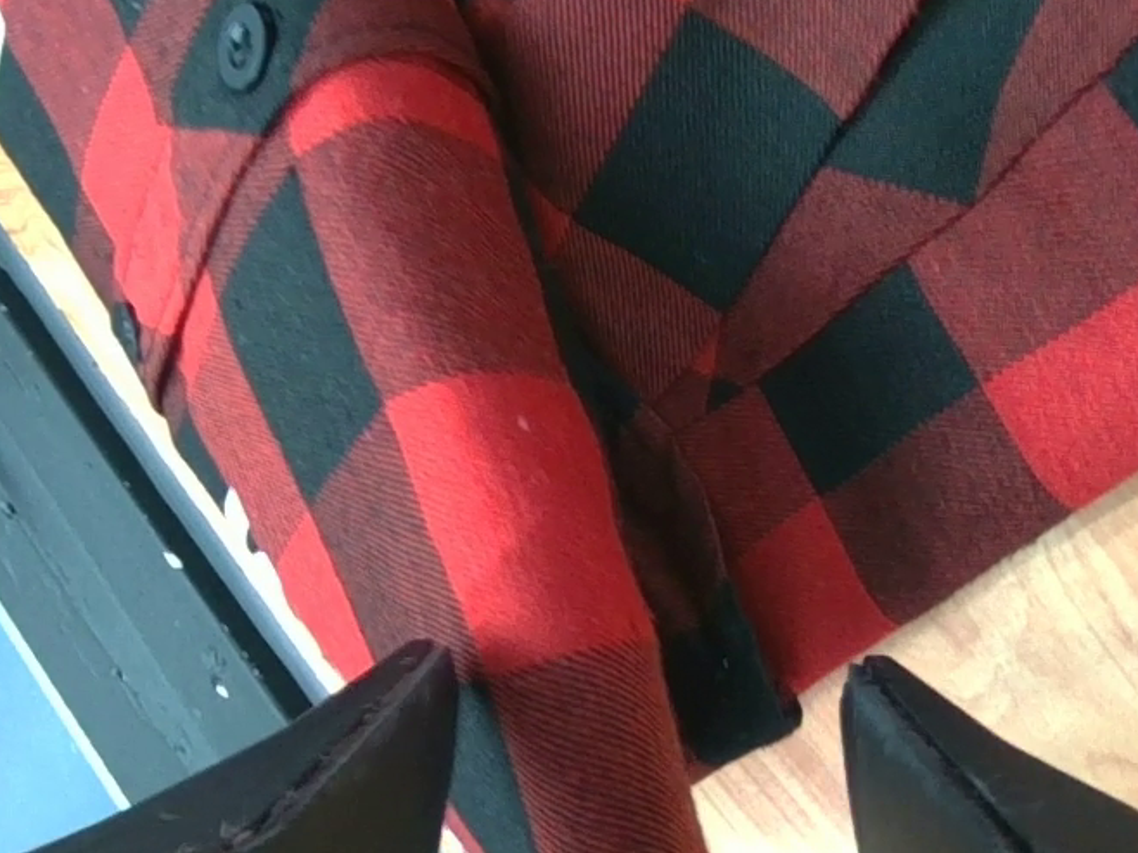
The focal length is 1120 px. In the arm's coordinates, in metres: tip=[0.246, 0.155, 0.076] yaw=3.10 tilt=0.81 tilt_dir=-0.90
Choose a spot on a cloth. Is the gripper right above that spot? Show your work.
Cloth: pixel (682, 267)
Spot straight below the gripper: (644, 679)
Gap right in the picture: about -0.030 m (measured parallel to the ground, though from here the point appears right of the landing spot)
Gap up in the picture: about 0.050 m
Picture right, in the arm's axes = (cos(yaw), sin(yaw)) = (cos(3.10), sin(3.10)) = (-0.999, 0.042)
Picture up, in the arm's axes = (-sin(yaw), cos(yaw)) = (-0.042, -0.999)
Move = gap right * picture right + gap up * picture up = -0.030 * (-0.999, 0.042) + 0.050 * (-0.042, -0.999) = (0.028, -0.051) m
New position = tip + move = (0.246, 0.155) + (0.028, -0.051) = (0.274, 0.104) m
Distance to move = sqrt(0.028^2 + (-0.051)^2) = 0.058 m
Lined up (within 0.02 m)? 0.058 >= 0.02, so no
